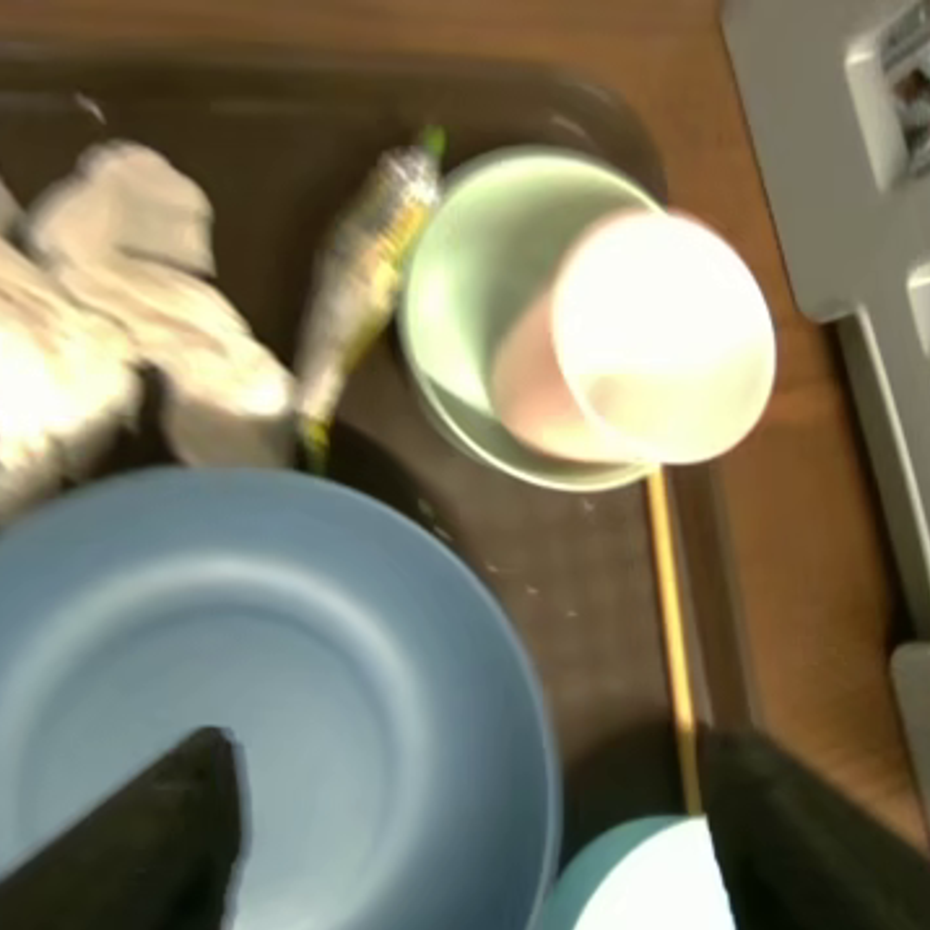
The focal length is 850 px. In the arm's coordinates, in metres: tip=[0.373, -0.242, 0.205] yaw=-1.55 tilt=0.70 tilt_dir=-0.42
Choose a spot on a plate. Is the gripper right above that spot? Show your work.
Plate: pixel (227, 598)
Where the gripper would land: (259, 664)
Offset right in the image ≈ -0.012 m
Offset up in the image ≈ 0.021 m
Image right, in the arm's axes = (cos(yaw), sin(yaw)) = (cos(-1.55), sin(-1.55)) = (0.021, -1.000)
Image up, in the arm's axes = (-sin(yaw), cos(yaw)) = (1.000, 0.021)
Move = offset right × image right + offset up × image up = -0.012 × (0.021, -1.000) + 0.021 × (1.000, 0.021) = (0.021, 0.012) m
Goal = tip + move = (0.373, -0.242) + (0.021, 0.012) = (0.394, -0.230) m
Length of the move = √(0.021² + 0.012²) = 0.024 m
Lined up (within 0.02 m)? 0.024 ≥ 0.02, so no
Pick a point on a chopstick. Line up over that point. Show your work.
Chopstick: pixel (663, 549)
Where the gripper would land: (259, 664)
Offset right in the image ≈ 0.153 m
Offset up in the image ≈ 0.043 m
Image right, in the arm's axes = (cos(yaw), sin(yaw)) = (cos(-1.55), sin(-1.55)) = (0.021, -1.000)
Image up, in the arm's axes = (-sin(yaw), cos(yaw)) = (1.000, 0.021)
Move = offset right × image right + offset up × image up = 0.153 × (0.021, -1.000) + 0.043 × (1.000, 0.021) = (0.046, -0.152) m
Goal = tip + move = (0.373, -0.242) + (0.046, -0.152) = (0.419, -0.394) m
Length of the move = √(0.046² + (-0.152)²) = 0.159 m
Lined up to begin with (within 0.02 m)? 0.159 ≥ 0.02, so no
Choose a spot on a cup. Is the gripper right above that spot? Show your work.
Cup: pixel (635, 362)
Where the gripper would land: (259, 664)
Offset right in the image ≈ 0.112 m
Offset up in the image ≈ 0.101 m
Image right, in the arm's axes = (cos(yaw), sin(yaw)) = (cos(-1.55), sin(-1.55)) = (0.021, -1.000)
Image up, in the arm's axes = (-sin(yaw), cos(yaw)) = (1.000, 0.021)
Move = offset right × image right + offset up × image up = 0.112 × (0.021, -1.000) + 0.101 × (1.000, 0.021) = (0.103, -0.110) m
Goal = tip + move = (0.373, -0.242) + (0.103, -0.110) = (0.476, -0.352) m
Length of the move = √(0.103² + (-0.110)²) = 0.151 m
Lined up (within 0.02 m)? 0.151 ≥ 0.02, so no
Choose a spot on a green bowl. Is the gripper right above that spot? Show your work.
Green bowl: pixel (531, 193)
Where the gripper would land: (259, 664)
Offset right in the image ≈ 0.086 m
Offset up in the image ≈ 0.168 m
Image right, in the arm's axes = (cos(yaw), sin(yaw)) = (cos(-1.55), sin(-1.55)) = (0.021, -1.000)
Image up, in the arm's axes = (-sin(yaw), cos(yaw)) = (1.000, 0.021)
Move = offset right × image right + offset up × image up = 0.086 × (0.021, -1.000) + 0.168 × (1.000, 0.021) = (0.170, -0.082) m
Goal = tip + move = (0.373, -0.242) + (0.170, -0.082) = (0.543, -0.324) m
Length of the move = √(0.170² + (-0.082)²) = 0.189 m
Lined up (within 0.02 m)? 0.189 ≥ 0.02, so no
